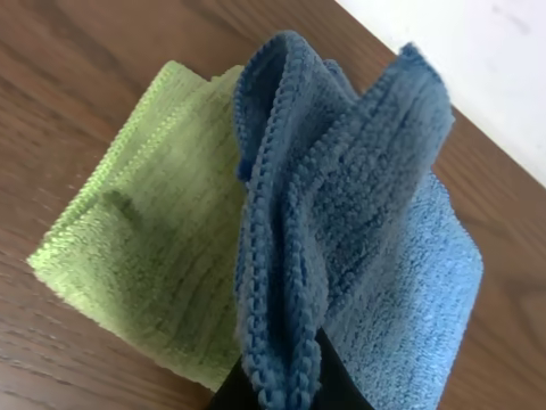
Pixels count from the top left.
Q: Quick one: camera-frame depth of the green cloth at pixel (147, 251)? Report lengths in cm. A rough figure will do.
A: Looks like 16 centimetres.
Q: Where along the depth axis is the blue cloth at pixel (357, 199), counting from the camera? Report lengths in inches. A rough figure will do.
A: I'd estimate 5 inches.
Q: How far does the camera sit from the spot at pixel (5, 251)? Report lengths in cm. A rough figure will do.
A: It's 15 centimetres away.
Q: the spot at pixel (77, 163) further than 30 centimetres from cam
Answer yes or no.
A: No
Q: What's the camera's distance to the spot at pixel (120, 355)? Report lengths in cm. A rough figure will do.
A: It's roughly 16 centimetres from the lens.
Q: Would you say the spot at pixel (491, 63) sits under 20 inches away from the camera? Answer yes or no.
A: Yes
